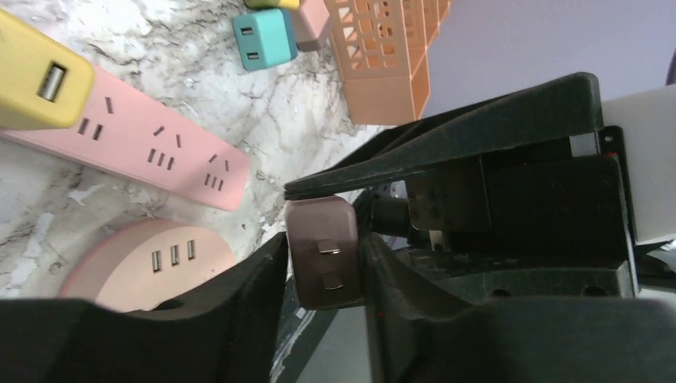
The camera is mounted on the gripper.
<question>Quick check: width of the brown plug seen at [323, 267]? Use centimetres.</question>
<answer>2.5 centimetres.</answer>
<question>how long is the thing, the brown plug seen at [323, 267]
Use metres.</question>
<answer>0.043 metres.</answer>
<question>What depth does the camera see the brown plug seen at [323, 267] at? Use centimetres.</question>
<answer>13.1 centimetres.</answer>
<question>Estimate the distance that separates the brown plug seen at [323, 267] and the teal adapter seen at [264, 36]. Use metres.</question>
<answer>0.205 metres.</answer>
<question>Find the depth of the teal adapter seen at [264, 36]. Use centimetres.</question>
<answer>26.2 centimetres.</answer>
